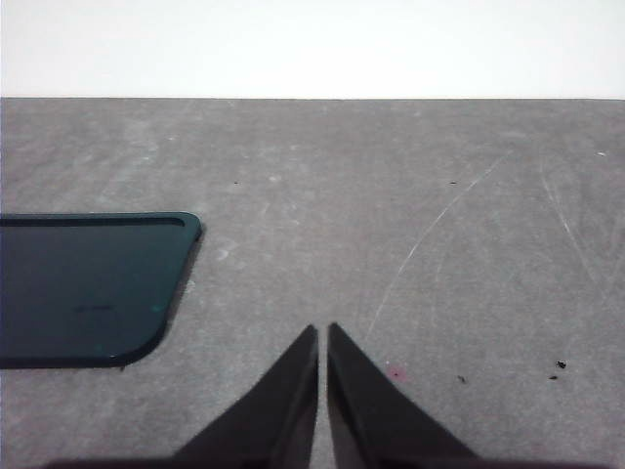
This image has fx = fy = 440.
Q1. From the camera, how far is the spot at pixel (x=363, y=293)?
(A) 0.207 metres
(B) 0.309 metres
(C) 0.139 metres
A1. B

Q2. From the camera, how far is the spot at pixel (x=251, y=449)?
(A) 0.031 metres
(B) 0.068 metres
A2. B

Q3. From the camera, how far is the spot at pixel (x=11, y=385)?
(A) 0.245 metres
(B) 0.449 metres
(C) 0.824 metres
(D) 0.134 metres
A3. A

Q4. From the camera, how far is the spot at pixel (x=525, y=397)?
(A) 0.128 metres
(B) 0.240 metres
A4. B

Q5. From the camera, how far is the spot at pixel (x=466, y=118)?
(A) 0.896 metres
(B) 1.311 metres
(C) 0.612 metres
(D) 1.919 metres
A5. C

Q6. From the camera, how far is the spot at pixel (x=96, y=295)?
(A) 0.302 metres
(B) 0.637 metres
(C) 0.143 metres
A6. A

